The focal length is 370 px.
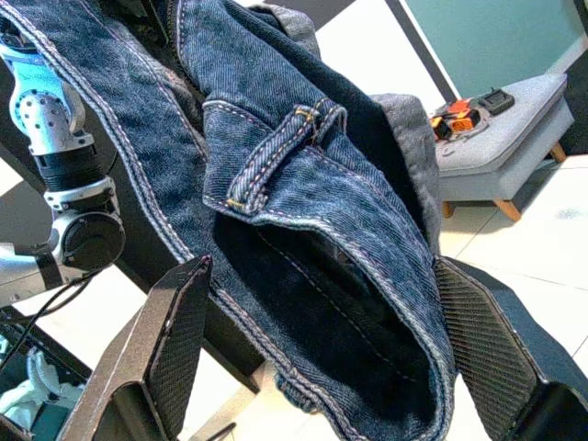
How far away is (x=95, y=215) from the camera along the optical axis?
0.41 meters

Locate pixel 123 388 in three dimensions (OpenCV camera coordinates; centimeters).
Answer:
(-3.0, 3.1, 6.7)

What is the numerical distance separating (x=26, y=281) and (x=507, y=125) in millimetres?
1191

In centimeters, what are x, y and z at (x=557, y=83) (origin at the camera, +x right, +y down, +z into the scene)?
(79.6, -39.6, 111.3)

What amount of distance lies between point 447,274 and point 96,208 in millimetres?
406

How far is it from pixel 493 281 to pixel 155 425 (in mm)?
81

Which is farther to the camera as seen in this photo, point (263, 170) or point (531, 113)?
point (531, 113)

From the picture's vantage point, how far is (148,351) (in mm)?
73

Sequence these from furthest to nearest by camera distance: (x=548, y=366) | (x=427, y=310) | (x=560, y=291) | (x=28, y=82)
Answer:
(x=560, y=291), (x=28, y=82), (x=427, y=310), (x=548, y=366)

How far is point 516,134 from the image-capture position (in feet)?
3.50

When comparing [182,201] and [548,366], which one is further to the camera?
[182,201]

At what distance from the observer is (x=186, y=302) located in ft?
0.29

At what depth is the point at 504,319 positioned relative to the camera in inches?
3.09

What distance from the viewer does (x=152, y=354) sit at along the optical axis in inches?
2.85

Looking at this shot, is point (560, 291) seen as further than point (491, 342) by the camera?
Yes

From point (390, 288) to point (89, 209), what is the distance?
397 mm

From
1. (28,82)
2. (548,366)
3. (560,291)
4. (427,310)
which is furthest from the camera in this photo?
(560,291)

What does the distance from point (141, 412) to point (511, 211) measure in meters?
1.30

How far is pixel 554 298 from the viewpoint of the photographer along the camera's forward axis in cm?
96.4

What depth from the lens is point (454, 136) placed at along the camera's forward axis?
120.1 cm

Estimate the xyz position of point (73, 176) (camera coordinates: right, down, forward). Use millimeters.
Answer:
(-232, -41, 397)

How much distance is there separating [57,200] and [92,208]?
3.3cm

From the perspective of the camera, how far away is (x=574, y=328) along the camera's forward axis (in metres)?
0.91
